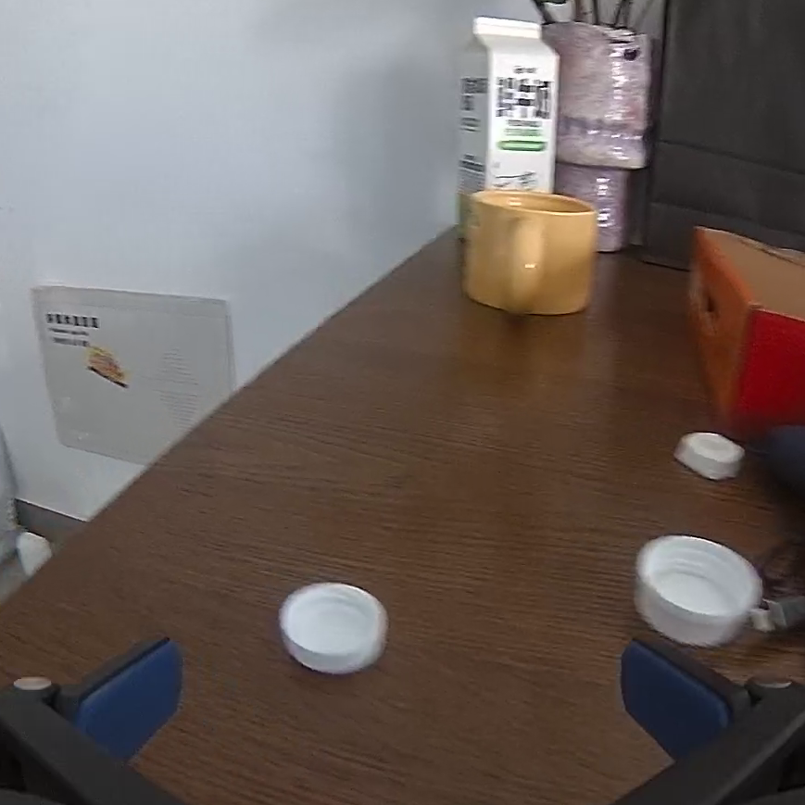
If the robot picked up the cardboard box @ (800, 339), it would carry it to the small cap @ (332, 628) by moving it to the left in the frame.
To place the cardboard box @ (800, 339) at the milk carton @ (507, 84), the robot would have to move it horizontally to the left in the image.
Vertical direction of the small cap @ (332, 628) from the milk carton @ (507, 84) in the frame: down
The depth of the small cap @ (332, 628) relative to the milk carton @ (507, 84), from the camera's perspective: closer.
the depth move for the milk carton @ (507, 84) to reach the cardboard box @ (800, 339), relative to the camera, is closer
